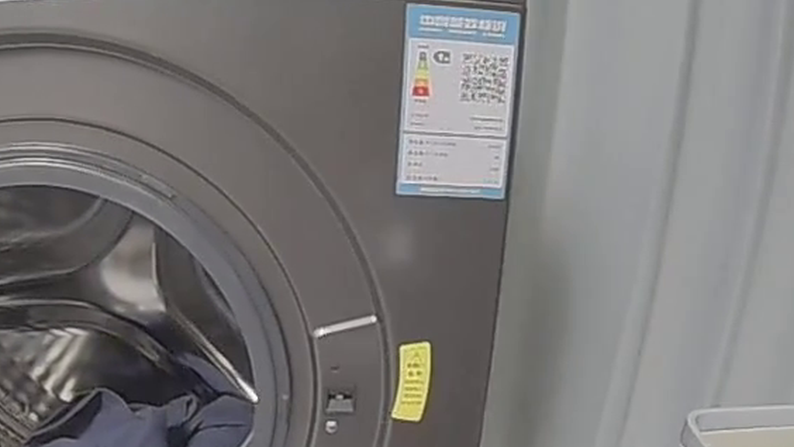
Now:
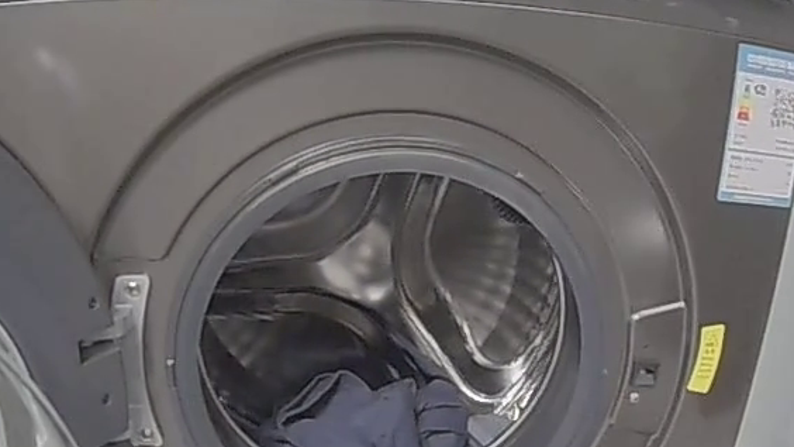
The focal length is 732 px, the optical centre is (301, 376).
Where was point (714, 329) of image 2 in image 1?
[416, 347]
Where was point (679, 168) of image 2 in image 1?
[343, 160]
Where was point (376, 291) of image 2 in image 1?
[156, 303]
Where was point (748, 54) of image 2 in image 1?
[420, 15]
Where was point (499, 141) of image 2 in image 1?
[126, 144]
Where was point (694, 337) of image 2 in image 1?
[393, 357]
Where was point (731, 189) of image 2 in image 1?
[415, 180]
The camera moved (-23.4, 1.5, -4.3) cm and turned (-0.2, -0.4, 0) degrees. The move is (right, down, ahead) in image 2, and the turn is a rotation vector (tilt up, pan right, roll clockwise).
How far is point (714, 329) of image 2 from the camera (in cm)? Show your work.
Match in image 1: (416, 347)
Lens distortion: too large to triangulate
Depth ≈ 51.1 cm
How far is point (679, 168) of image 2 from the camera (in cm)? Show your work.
Match in image 1: (343, 160)
Lens distortion: too large to triangulate
Depth ≈ 46.3 cm
